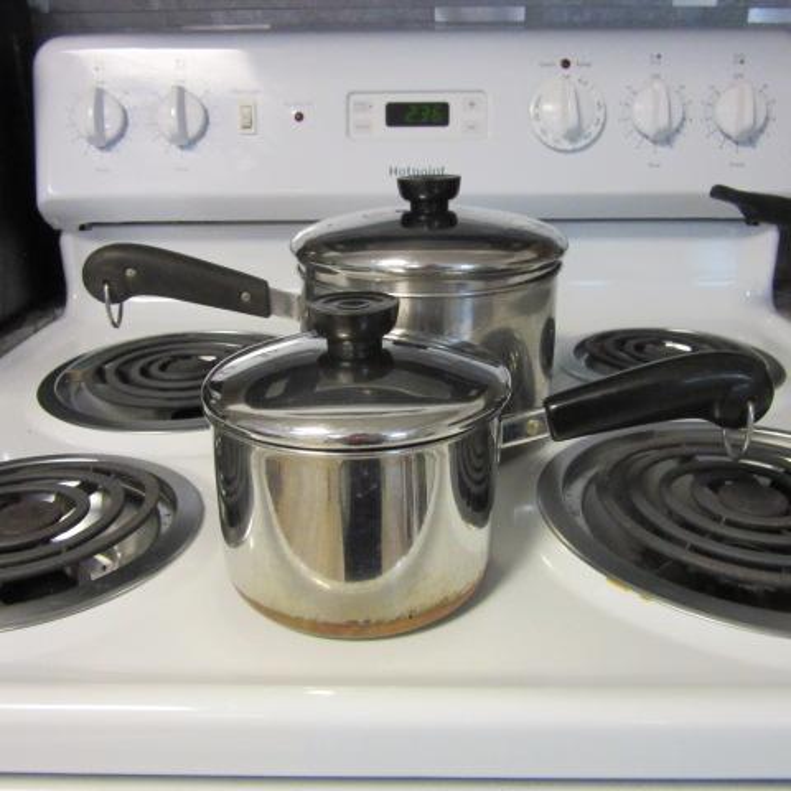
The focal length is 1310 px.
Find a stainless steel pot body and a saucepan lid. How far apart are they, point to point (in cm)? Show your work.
Stainless steel pot body: pixel (356, 531), depth ≈ 62.5 cm
Saucepan lid: pixel (355, 384), depth ≈ 64.2 cm
Offset across the image ≈ 7.0 cm
Depth offset = 64.2 - 62.5 = 1.7 cm
Total distance = √(offset across the image² + depth offset²) = √(7.0² + 1.7²) = 7.2 cm
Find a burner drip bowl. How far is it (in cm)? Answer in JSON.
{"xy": [140, 383], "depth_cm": 95.0}
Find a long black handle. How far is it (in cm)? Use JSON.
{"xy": [666, 394], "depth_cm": 68.0}
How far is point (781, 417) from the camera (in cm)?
88.5
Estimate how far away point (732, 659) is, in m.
0.63
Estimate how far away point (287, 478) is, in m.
0.63
